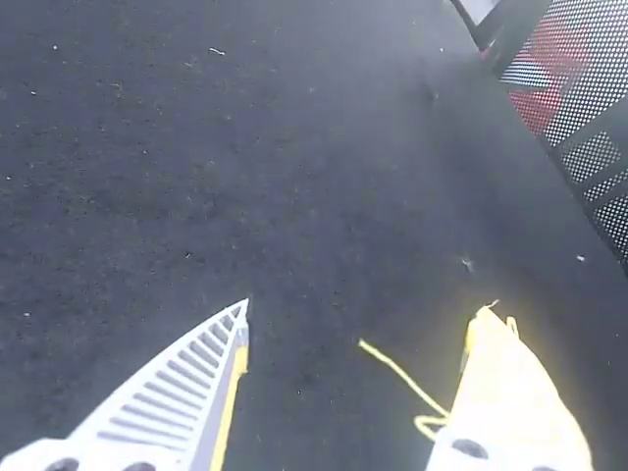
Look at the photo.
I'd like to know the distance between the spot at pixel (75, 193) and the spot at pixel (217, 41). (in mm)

Around 151 mm, point to point.

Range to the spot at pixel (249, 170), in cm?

Close to 26.6 cm.

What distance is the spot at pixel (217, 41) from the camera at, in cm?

30.3 cm.

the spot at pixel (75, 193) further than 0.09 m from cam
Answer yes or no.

yes

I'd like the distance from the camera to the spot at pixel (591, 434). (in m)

It's roughly 0.290 m from the lens.

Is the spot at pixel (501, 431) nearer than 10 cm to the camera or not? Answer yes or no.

yes

